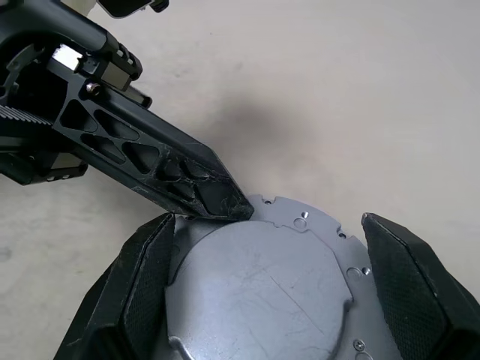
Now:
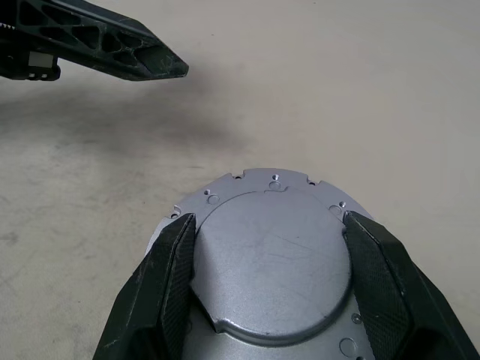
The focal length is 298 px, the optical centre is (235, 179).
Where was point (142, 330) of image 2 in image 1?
on the gripper
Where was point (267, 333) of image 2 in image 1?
out of view
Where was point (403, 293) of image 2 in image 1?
on the gripper
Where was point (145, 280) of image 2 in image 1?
on the gripper
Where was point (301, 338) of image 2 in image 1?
out of view
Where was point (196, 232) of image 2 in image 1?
on the gripper
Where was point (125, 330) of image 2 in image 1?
on the gripper
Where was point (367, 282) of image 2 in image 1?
on the gripper
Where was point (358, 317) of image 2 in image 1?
on the gripper
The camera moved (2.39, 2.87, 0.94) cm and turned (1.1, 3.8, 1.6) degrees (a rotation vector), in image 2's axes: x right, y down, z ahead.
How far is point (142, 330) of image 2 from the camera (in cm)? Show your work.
In image 1: it moves with the camera, so can't triangulate
Depth ≈ 6.1 cm
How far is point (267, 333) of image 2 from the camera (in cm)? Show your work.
In image 1: out of view, so can't triangulate
Depth ≈ 8.0 cm
